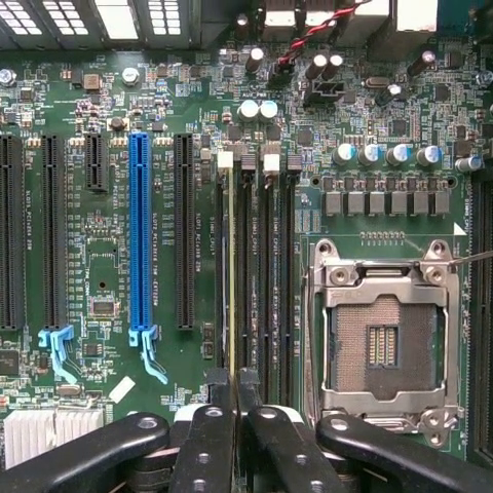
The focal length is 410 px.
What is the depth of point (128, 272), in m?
0.20
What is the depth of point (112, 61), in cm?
19.2
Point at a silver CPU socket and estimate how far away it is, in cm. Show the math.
Location: (386, 313)
Edges: (322, 344), (458, 341)
Span in the image = √((458 - 322)² + (344 - 341)²) = 136 px
Physical span ≈ 6.7 cm
Depth = focal length × physical span / span in the image = 410 × 6.7 / 136 = 20.2 cm
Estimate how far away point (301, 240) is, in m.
0.20
